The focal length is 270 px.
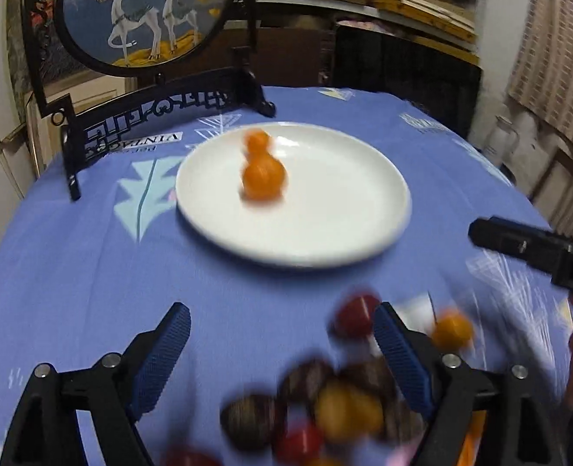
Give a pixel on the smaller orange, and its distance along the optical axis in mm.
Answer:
[257,142], 320 mm

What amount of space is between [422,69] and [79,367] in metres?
1.566

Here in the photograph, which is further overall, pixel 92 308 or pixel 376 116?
pixel 376 116

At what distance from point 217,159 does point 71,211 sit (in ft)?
0.703

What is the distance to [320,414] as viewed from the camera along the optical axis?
0.127 metres

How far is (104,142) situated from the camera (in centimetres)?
34.5

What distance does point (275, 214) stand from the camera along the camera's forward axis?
0.278 m

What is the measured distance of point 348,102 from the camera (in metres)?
0.573

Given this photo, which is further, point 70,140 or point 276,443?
point 70,140

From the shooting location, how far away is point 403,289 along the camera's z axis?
9.01 inches

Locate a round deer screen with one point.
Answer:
(146, 7)

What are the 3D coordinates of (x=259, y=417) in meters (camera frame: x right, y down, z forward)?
(-0.015, 0.105, 0.127)

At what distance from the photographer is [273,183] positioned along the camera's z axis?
27.6 centimetres

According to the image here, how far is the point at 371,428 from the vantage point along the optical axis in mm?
126

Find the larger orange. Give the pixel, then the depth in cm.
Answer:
[264,179], 27.2 cm

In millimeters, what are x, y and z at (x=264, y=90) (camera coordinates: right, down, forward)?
(-53, -355, 598)

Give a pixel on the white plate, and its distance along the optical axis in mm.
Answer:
(341, 229), 268 mm

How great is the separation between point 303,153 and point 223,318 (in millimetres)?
253

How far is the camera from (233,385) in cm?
16.2

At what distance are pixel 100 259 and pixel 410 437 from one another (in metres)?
0.308

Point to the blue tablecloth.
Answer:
(81, 281)

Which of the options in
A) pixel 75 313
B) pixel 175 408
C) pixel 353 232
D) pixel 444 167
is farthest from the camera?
pixel 444 167
